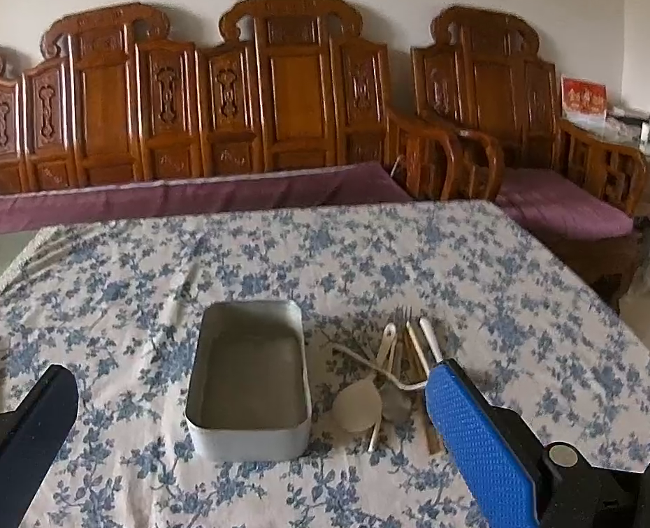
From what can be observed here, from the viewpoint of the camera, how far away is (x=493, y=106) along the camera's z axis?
158.2 cm

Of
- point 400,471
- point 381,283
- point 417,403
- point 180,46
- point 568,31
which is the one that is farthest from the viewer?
point 568,31

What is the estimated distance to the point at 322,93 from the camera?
4.830ft

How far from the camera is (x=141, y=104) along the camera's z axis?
1.374 m

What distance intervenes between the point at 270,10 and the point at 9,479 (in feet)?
5.244

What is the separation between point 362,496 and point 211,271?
0.460m

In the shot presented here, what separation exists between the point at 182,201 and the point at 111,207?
0.234 m

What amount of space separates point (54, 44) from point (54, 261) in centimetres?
109.4

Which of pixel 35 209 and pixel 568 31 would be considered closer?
pixel 35 209

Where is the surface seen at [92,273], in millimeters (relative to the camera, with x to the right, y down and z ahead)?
(-410, 20, 684)

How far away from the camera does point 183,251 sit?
76.7cm

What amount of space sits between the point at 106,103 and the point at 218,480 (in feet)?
4.727

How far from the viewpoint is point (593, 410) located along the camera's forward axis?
0.447 metres

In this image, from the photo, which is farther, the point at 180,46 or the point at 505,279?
the point at 180,46

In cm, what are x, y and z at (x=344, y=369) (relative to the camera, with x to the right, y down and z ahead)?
(2.6, 13.0, 52.2)

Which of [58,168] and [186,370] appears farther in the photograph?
[58,168]

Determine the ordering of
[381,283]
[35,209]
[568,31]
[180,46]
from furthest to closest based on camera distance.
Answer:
[568,31] → [180,46] → [35,209] → [381,283]

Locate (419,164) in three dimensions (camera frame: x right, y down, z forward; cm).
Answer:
(29.5, -29.8, 127.0)

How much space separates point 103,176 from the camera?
1.419 m

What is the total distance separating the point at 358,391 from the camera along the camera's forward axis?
0.468 metres

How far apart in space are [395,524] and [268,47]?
1.482 m

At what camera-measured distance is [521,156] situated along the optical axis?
1646 mm

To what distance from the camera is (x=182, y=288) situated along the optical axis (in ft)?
2.163
